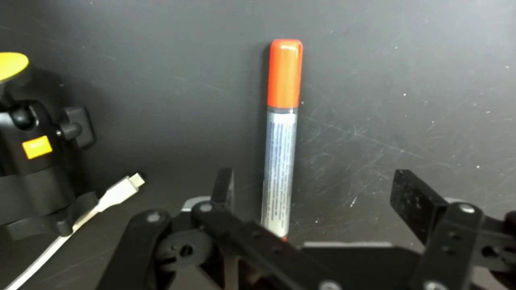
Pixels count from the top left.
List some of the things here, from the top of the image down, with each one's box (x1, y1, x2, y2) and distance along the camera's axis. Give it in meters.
- orange capped marker: [262, 39, 303, 238], 0.155 m
- white USB cable: [4, 173, 145, 290], 0.184 m

